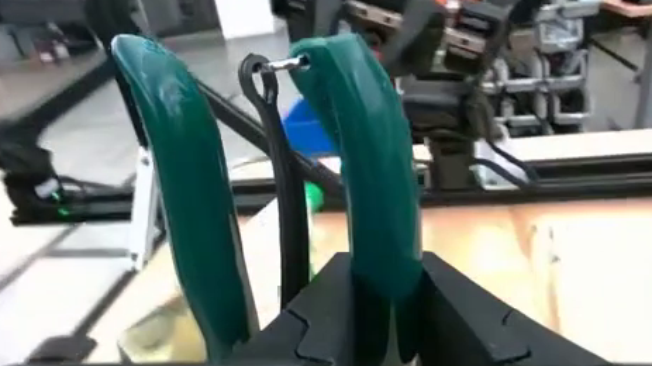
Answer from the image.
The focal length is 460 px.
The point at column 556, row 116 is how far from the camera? Approx. 2047 millimetres.
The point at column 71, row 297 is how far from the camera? Approx. 2019 millimetres.
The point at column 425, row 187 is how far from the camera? Approx. 551 millimetres.
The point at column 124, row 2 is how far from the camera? Approx. 506 millimetres.
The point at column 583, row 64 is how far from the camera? Approx. 1992 millimetres.
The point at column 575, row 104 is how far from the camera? Approx. 2059 millimetres.
